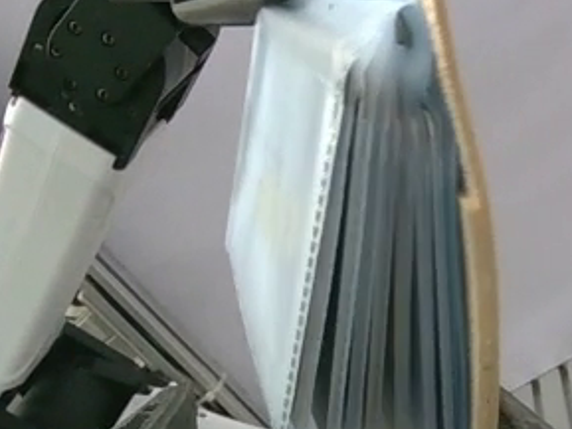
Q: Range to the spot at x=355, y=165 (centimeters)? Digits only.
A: 11.2
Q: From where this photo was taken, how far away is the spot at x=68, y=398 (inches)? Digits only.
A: 19.0
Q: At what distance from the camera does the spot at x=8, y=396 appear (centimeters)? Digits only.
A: 46.2
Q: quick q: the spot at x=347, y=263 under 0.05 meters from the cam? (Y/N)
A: N
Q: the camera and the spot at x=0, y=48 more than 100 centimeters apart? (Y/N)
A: N
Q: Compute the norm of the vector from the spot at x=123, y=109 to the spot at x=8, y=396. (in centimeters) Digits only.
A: 19.3
